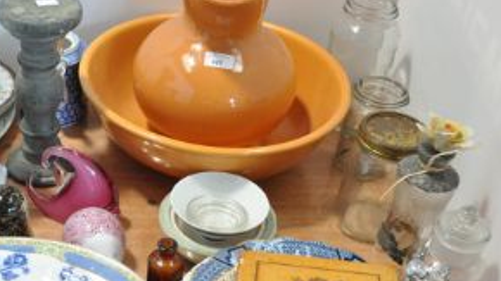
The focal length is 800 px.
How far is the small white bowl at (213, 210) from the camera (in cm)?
96.8
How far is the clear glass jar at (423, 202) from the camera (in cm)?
90.2
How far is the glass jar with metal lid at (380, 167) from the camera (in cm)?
99.2
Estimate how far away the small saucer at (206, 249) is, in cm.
94.4
